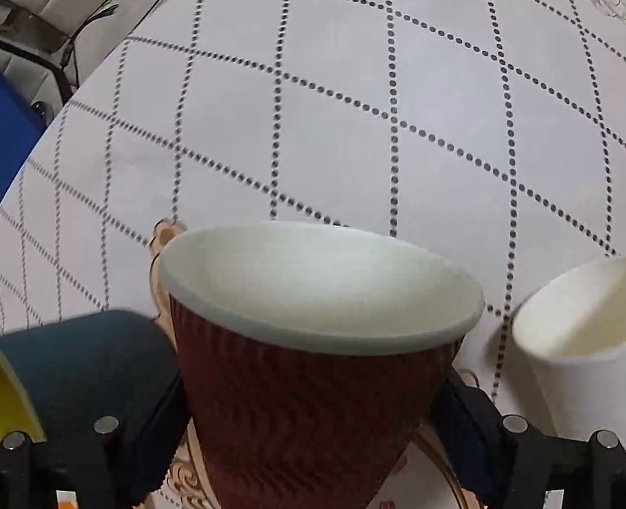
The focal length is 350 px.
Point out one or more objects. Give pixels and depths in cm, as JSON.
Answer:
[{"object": "red cup", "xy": [312, 397], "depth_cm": 6.6}, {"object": "dark blue cup", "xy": [77, 385], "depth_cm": 11.2}]

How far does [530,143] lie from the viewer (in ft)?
0.463

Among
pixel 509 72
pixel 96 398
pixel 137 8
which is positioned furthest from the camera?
pixel 137 8

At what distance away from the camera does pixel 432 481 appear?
15.9 cm

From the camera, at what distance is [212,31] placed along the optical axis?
0.175 meters

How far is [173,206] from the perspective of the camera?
185 mm

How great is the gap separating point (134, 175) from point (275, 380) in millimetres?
177

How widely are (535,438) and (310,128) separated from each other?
15.7 cm

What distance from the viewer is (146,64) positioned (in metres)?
0.187

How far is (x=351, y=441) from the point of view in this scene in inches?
2.90

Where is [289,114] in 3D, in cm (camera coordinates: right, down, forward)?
(-1.2, -7.0, 16.8)

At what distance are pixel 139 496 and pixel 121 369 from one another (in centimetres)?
9.5

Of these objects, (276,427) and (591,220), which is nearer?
(276,427)

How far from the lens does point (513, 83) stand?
141 mm

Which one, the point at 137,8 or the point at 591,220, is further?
the point at 137,8

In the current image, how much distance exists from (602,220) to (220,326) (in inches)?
7.14

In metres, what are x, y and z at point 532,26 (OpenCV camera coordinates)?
(0.121, -0.125, 0.134)

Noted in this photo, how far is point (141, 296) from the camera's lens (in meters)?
0.194
